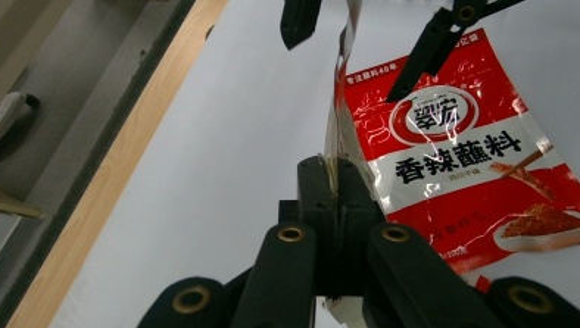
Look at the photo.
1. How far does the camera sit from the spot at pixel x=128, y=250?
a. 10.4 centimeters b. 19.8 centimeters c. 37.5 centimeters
c.
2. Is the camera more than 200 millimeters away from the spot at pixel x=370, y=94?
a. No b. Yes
b.
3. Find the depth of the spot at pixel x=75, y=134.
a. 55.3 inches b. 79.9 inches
a.
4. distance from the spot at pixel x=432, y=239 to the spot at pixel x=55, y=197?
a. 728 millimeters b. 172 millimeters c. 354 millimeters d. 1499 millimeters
d.
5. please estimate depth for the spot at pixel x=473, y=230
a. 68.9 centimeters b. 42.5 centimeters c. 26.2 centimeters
c.
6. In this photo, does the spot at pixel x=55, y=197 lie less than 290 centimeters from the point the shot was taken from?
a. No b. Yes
b.
